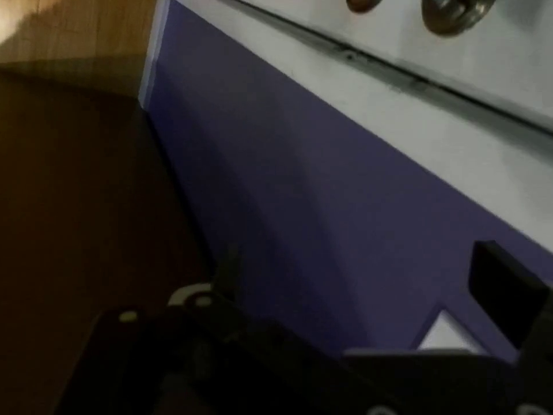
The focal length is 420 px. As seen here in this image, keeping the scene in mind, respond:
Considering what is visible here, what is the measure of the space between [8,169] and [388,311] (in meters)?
0.637

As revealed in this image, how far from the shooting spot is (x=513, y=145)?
9.45 inches

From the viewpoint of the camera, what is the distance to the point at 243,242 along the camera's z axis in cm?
54.9

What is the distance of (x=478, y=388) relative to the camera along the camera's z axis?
0.085 meters

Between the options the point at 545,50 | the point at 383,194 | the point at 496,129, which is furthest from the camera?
the point at 383,194

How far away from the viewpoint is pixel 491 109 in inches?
10.30

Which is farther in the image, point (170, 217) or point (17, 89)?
point (17, 89)

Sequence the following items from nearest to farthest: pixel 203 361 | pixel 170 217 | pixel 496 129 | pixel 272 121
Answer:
pixel 203 361
pixel 496 129
pixel 272 121
pixel 170 217

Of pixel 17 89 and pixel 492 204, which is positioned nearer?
pixel 492 204

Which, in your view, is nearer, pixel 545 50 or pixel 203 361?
pixel 203 361

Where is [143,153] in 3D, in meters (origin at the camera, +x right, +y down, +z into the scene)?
(-0.278, -0.114, 0.886)

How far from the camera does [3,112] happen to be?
849 mm

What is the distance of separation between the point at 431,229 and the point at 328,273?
12.2 centimetres

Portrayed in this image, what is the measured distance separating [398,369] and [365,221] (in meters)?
0.261

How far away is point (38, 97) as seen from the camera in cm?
97.3

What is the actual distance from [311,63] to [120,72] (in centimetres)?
90.2

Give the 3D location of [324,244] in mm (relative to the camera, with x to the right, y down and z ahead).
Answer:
(45, 35, 394)

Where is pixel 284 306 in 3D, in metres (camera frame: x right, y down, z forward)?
(0.009, 0.106, 0.449)

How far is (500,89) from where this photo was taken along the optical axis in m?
0.252

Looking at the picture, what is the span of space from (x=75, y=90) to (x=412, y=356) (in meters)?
1.180

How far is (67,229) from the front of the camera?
0.587 metres

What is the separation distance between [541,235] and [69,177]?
69.3 centimetres

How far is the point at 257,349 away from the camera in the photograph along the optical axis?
0.089 metres
